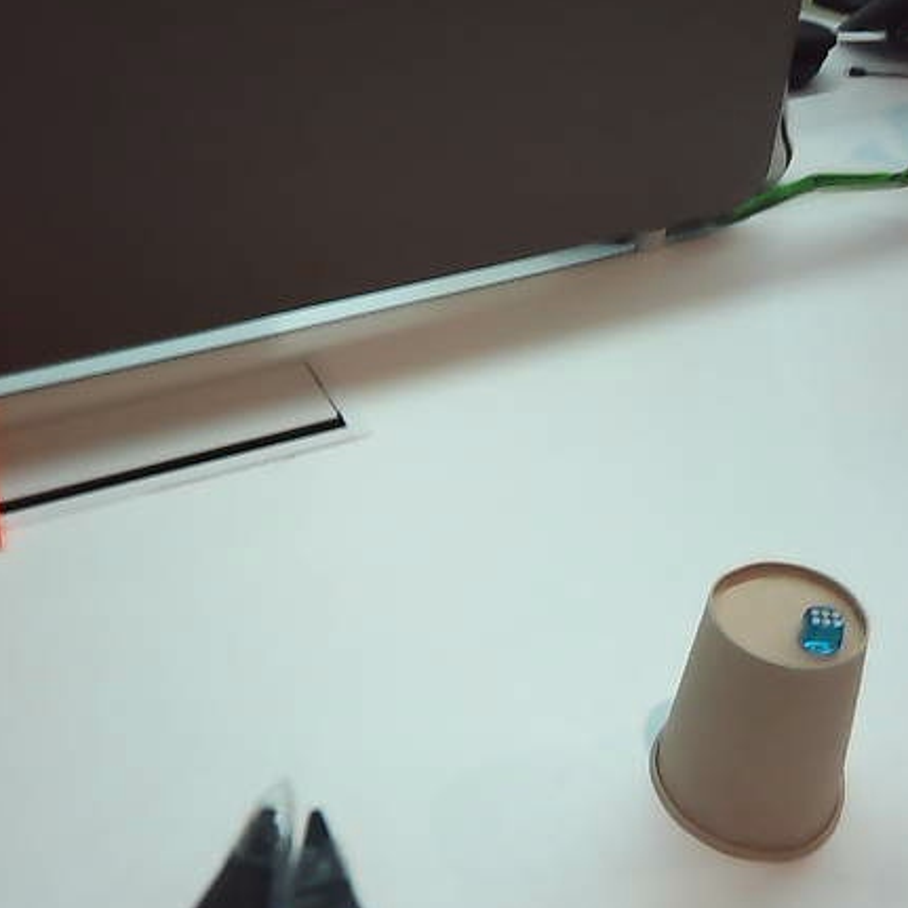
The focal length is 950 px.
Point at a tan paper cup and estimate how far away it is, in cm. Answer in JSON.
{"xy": [748, 753], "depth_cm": 34.2}
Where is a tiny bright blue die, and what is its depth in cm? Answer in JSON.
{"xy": [822, 622], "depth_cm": 32.6}
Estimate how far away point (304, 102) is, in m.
0.606
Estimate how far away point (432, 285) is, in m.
0.763
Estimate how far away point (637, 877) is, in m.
0.360
